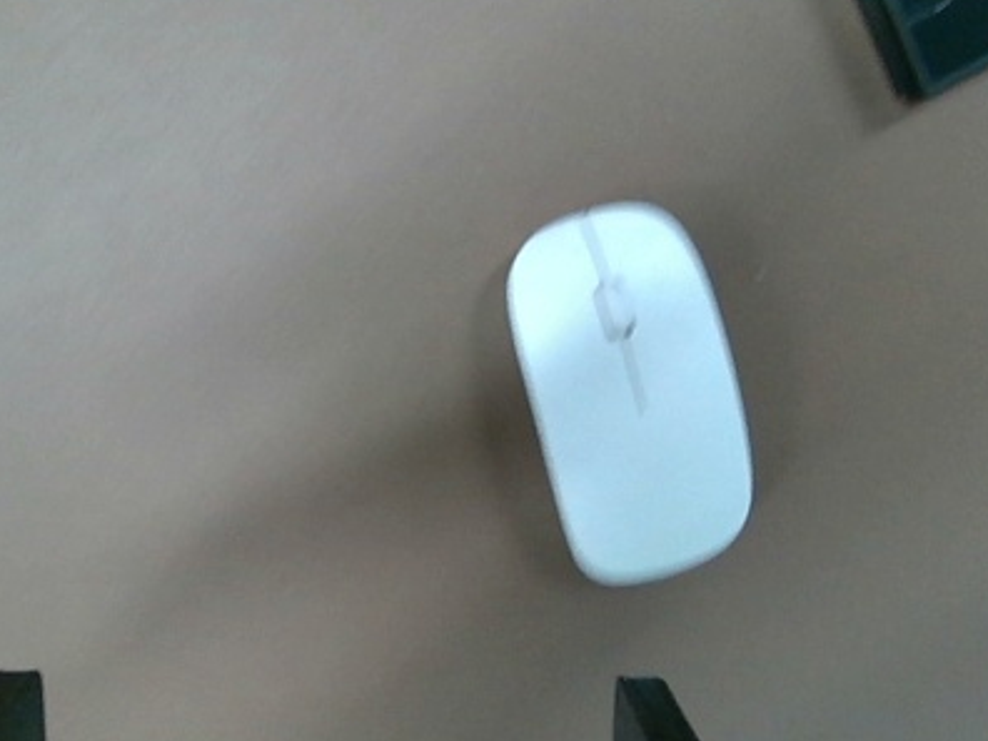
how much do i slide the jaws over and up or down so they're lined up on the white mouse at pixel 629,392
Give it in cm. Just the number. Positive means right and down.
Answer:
[+7.8, -3.5]
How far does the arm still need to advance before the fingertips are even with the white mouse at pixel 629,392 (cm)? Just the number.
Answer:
11.5
